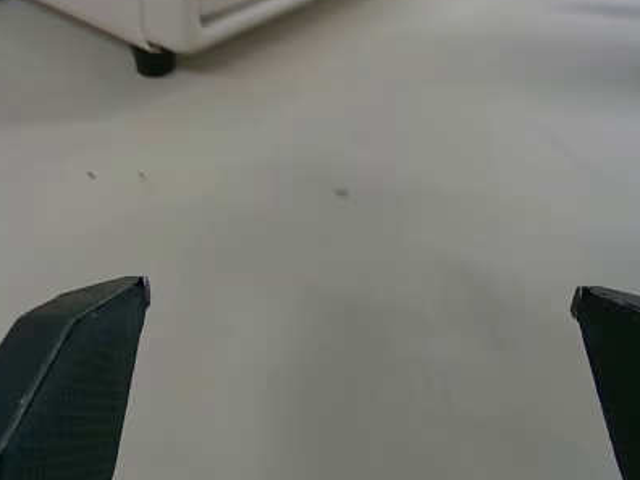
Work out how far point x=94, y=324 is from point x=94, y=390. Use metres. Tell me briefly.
As the crow flies, point x=94, y=324 to point x=94, y=390 is 0.008m.
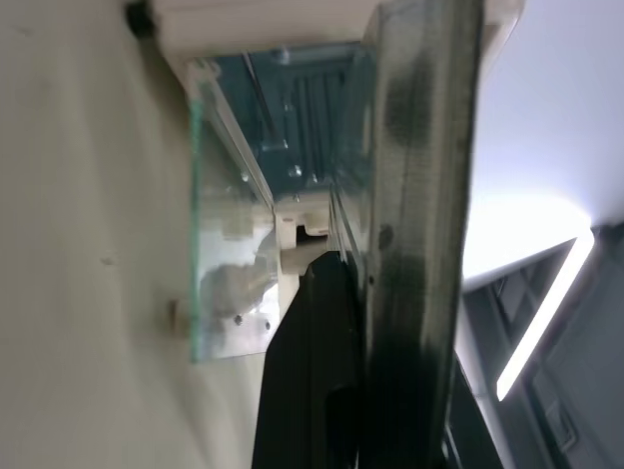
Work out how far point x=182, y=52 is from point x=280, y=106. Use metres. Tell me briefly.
As the crow flies, point x=182, y=52 to point x=280, y=106 is 0.077m.
